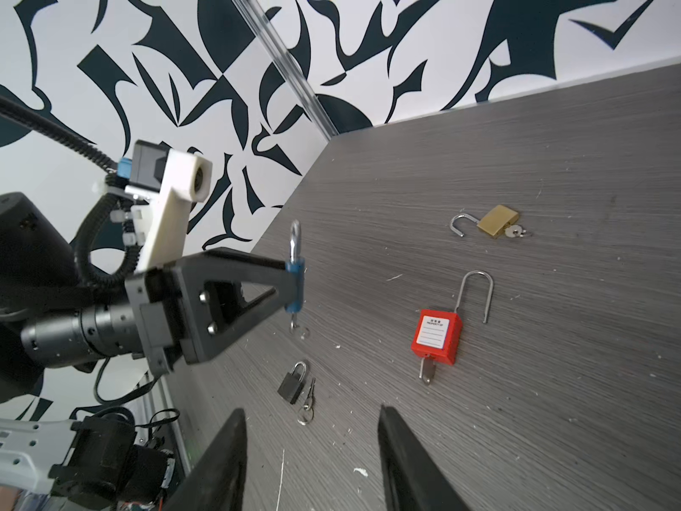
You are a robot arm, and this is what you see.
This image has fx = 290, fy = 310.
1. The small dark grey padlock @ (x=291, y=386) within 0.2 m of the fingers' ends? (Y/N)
N
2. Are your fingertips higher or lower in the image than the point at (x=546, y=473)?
higher
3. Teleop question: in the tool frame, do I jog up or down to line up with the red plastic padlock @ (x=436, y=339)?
down
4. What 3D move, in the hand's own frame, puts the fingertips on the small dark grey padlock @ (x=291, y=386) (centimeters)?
left 2.7; down 23.0; forward 21.1
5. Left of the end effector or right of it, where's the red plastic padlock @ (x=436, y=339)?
right
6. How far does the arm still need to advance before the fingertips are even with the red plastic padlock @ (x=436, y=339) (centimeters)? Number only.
16.1
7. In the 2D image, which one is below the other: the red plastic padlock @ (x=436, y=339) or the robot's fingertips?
the robot's fingertips
